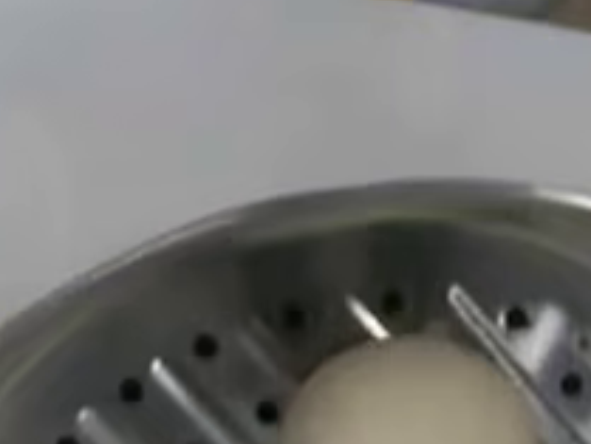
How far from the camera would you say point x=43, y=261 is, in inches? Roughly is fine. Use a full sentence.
The camera is separated from point x=43, y=261 by 16 in.

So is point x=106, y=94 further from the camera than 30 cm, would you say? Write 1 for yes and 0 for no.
1

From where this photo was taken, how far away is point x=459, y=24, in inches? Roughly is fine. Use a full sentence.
Relative to the camera, point x=459, y=24 sits at a depth of 16 in.

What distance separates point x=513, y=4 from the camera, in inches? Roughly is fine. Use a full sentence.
Relative to the camera, point x=513, y=4 sits at a depth of 36 in.

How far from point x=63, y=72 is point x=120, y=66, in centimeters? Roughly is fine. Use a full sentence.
Taking depth into account, point x=120, y=66 and point x=63, y=72 are 2 cm apart.

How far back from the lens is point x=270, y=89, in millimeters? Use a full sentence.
Seen from the camera, point x=270, y=89 lies at a depth of 402 mm.

